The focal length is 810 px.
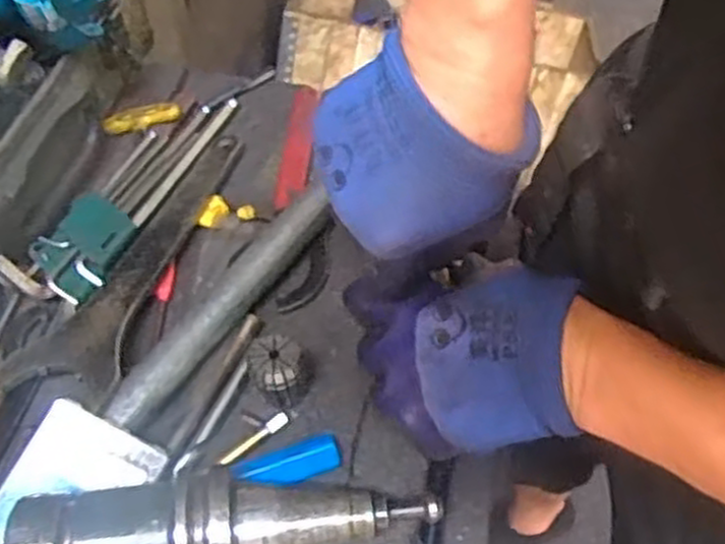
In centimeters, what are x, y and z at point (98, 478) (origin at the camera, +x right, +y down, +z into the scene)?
(-13.3, 10.4, 41.3)

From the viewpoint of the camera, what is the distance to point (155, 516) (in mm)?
382

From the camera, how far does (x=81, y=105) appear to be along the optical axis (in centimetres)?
53.9

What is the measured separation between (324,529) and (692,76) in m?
0.258

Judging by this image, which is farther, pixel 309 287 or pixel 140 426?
pixel 309 287

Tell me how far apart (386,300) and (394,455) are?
86 mm

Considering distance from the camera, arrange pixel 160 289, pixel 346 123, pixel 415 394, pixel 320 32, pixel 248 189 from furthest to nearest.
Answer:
pixel 320 32 > pixel 248 189 > pixel 160 289 > pixel 415 394 > pixel 346 123

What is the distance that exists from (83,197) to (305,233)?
0.499 ft

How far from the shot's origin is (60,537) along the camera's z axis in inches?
14.57

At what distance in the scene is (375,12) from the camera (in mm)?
1401

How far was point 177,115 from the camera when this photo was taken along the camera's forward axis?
1.942 feet

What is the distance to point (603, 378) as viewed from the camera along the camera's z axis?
0.372 meters

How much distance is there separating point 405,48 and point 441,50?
2.2cm

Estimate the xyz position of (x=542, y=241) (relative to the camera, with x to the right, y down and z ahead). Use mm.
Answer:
(119, -20, 531)

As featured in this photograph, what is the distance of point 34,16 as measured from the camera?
0.490 m

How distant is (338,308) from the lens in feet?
1.649

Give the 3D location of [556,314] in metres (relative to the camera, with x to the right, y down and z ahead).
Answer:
(0.098, 0.022, 0.405)

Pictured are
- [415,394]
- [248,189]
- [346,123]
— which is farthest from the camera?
[248,189]

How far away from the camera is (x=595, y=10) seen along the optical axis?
226.2 cm

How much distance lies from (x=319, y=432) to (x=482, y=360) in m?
0.107

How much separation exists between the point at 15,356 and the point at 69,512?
0.396 ft

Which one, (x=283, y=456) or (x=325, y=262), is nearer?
(x=283, y=456)

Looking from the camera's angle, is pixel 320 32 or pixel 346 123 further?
pixel 320 32
